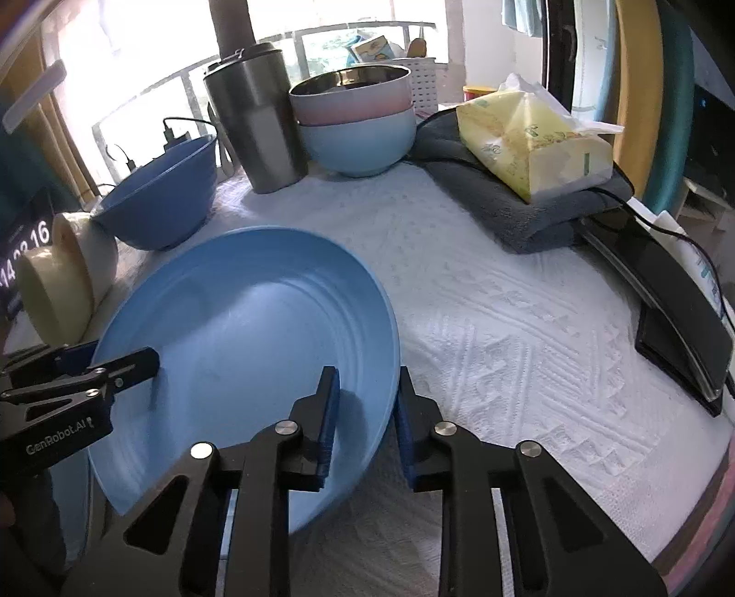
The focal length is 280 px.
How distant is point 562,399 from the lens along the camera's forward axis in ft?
0.34

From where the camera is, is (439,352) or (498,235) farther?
(498,235)

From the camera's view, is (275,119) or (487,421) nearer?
(487,421)

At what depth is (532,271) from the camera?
15.6cm

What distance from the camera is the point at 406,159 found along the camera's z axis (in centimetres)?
27.6

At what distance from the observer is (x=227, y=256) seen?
0.18m

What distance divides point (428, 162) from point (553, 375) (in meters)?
0.22

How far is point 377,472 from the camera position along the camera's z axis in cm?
10.2

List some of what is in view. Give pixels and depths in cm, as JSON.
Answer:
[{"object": "tissue pack", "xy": [528, 137], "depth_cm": 14.5}, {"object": "light blue plate", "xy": [239, 331], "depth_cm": 16.0}, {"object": "grey towel", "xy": [528, 215], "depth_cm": 15.8}, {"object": "steel tumbler", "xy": [257, 123], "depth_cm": 22.2}]

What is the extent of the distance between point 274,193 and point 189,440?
0.25 m

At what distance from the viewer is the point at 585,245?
0.532ft

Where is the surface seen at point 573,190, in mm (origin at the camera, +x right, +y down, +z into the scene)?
(153, -79, 153)

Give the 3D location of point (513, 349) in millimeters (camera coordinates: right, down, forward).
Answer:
(76, 25, 127)

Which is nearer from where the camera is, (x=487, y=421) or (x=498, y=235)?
(x=487, y=421)

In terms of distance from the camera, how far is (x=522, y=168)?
156 millimetres

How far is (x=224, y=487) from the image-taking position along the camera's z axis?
62 mm

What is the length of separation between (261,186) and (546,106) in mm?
286

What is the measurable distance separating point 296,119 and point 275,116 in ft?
0.08
